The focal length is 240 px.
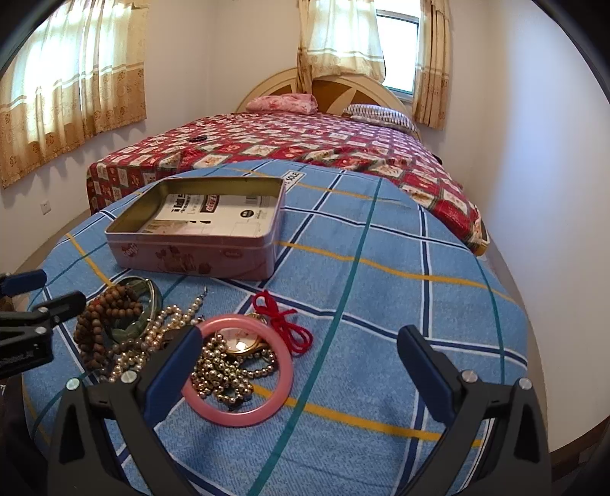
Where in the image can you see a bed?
(305,141)

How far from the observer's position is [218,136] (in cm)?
85.3

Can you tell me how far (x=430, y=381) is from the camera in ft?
0.225

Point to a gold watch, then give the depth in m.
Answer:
[240, 343], 0.155 m

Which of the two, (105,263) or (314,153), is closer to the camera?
(105,263)

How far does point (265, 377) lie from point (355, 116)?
80.54 inches

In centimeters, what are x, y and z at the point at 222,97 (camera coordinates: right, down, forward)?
(-90.0, -192.9, 217.3)

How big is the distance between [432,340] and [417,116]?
2311 millimetres

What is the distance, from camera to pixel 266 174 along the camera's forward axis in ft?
1.350

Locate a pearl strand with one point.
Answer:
(168, 324)

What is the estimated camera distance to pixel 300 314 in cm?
19.1

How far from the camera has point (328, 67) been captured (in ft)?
5.441

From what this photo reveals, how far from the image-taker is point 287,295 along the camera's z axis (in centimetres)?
20.8

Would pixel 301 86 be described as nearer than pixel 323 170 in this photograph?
No

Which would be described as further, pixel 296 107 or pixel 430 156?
pixel 296 107

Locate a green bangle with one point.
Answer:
(143, 301)

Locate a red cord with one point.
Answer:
(284,321)

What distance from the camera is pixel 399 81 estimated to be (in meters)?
1.646

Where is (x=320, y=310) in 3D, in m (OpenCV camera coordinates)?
(0.019, 0.042, 0.193)

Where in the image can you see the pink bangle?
(238,368)

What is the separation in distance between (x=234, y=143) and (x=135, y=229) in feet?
1.655

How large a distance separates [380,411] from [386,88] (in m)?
2.437

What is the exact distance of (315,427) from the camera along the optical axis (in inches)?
4.49
